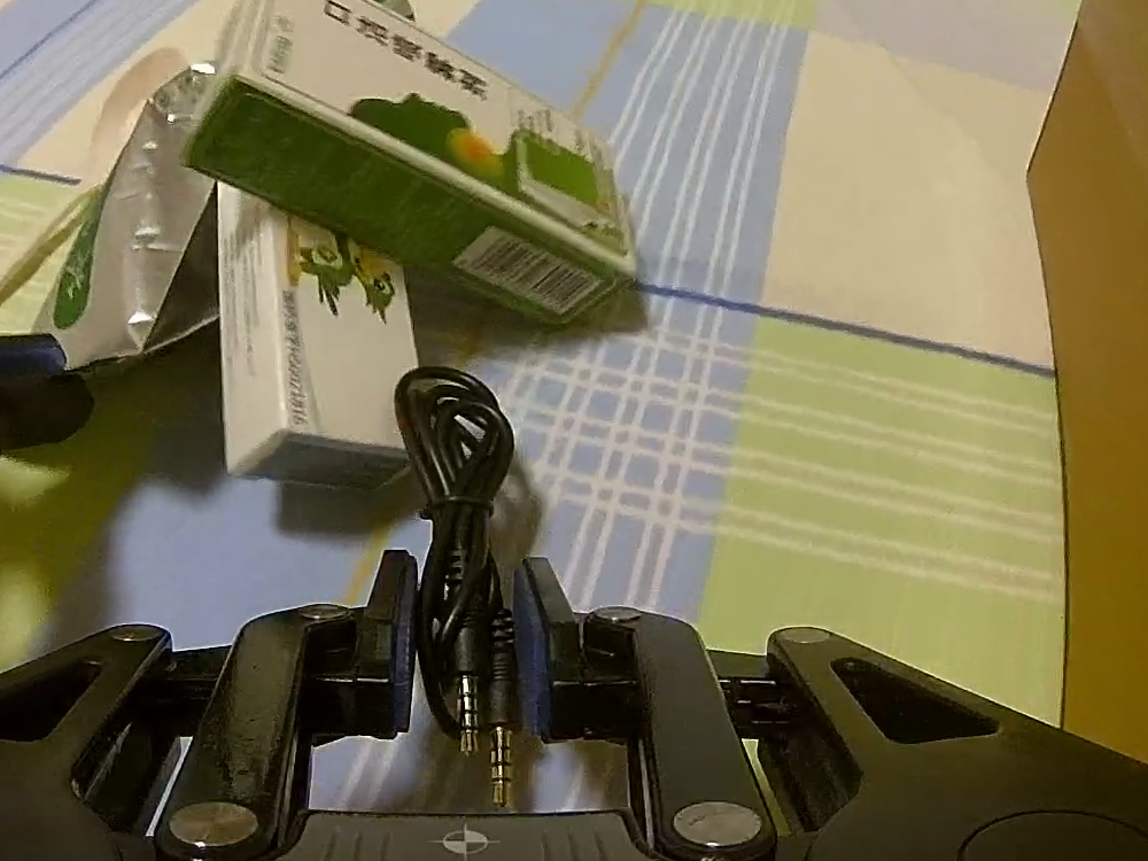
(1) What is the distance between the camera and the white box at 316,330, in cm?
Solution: Approximately 18.6cm.
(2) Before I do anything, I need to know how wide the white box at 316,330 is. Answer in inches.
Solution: Maybe 1.8in.
